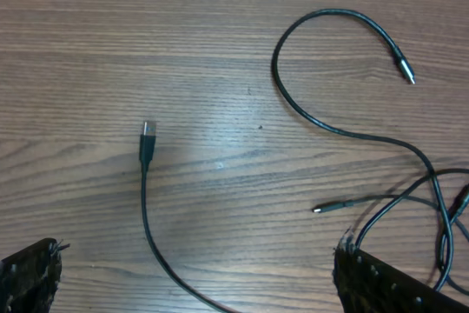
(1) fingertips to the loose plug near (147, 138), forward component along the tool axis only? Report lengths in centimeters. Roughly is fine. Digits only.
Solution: 19
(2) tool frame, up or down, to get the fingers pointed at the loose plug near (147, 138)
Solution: down
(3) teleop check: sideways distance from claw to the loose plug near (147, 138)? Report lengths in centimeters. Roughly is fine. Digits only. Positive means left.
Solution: 5
